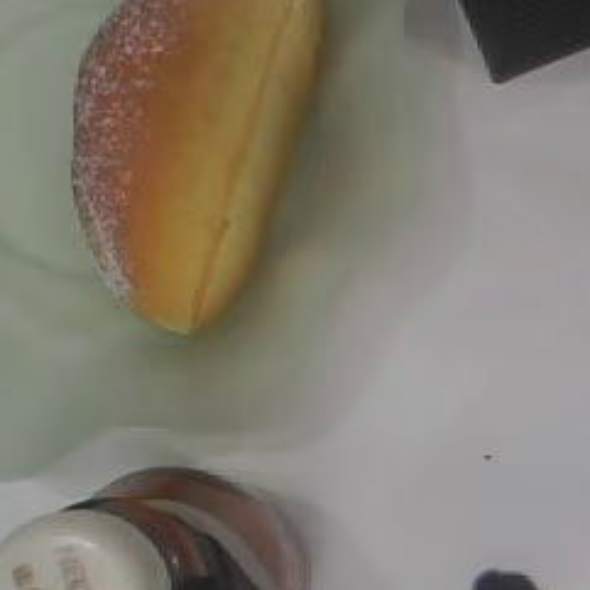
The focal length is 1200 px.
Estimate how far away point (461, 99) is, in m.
0.38
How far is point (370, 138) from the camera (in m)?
0.34
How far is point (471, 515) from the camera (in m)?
0.36
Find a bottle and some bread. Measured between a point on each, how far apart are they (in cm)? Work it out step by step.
Bottle: pixel (84, 576), depth ≈ 20.2 cm
Bread: pixel (197, 74), depth ≈ 32.5 cm
Offset in the image plane ≈ 11.2 cm
Depth offset = 32.5 - 20.2 = 12.3 cm
Straight-line distance = √(offset in the image plane² + depth offset²) = √(11.2² + 12.3²) = 16.6 cm
